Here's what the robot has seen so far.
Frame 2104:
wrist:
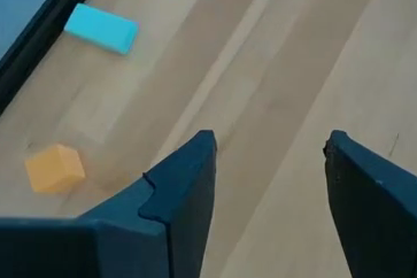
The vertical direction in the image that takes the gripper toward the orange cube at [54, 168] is down.
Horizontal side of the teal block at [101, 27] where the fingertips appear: right
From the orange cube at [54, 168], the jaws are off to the right as seen in the photo.
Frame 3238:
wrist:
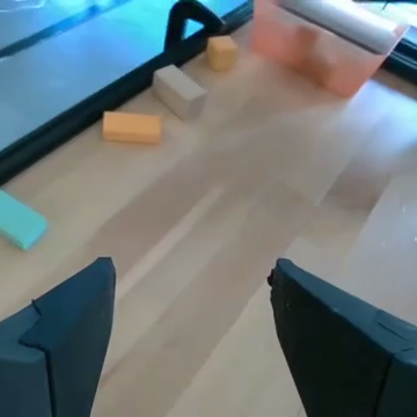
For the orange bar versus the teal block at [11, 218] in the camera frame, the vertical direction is up.
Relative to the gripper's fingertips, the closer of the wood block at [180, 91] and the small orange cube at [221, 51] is the wood block.
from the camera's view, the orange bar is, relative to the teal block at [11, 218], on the right.
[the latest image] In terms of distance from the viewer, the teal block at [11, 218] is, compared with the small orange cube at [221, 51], closer.
